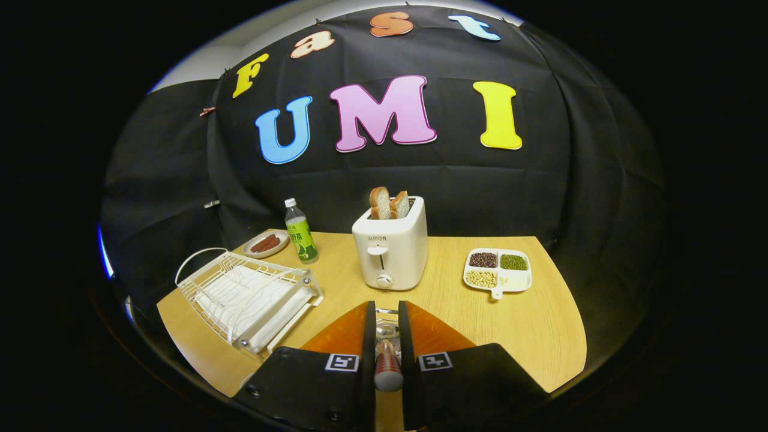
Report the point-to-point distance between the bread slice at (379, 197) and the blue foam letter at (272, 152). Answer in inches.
24.3
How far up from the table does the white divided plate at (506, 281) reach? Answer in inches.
0.7
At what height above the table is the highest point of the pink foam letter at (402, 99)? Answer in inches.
23.0
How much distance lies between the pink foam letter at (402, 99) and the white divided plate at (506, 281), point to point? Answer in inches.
25.9
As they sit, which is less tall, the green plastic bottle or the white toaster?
white toaster
